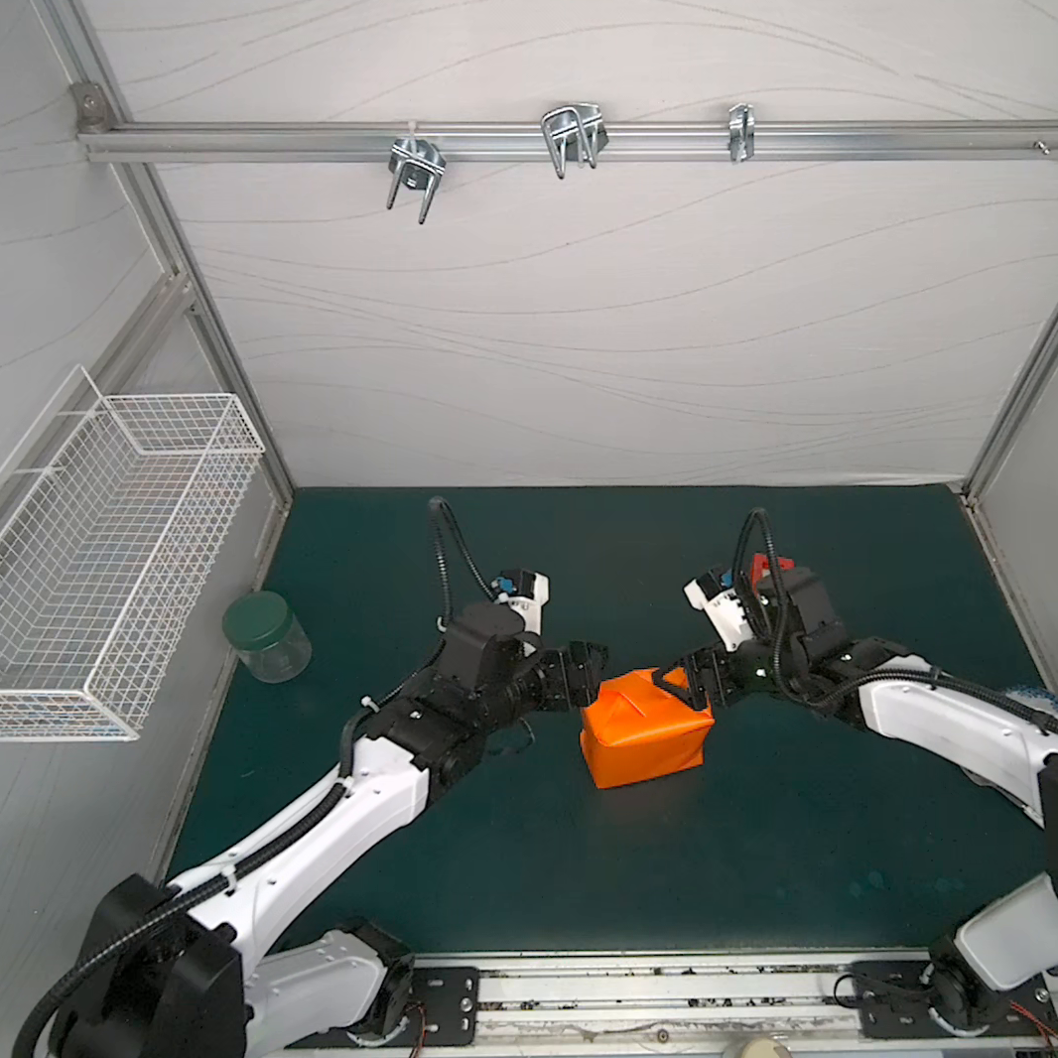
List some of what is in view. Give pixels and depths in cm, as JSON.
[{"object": "aluminium base rail", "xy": [711, 1004], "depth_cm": 76.5}, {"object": "white wire basket", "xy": [61, 600], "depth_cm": 70.0}, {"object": "green lidded glass jar", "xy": [275, 645], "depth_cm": 94.0}, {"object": "blue white ceramic bowl", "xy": [1035, 697], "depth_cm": 93.9}]
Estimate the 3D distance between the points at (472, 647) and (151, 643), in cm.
27.7
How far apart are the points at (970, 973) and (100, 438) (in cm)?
100.5
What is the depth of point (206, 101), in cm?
82.1
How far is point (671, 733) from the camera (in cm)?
81.4
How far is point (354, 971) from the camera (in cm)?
60.9
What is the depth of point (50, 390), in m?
0.72
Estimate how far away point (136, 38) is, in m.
0.78
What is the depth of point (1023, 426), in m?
1.15
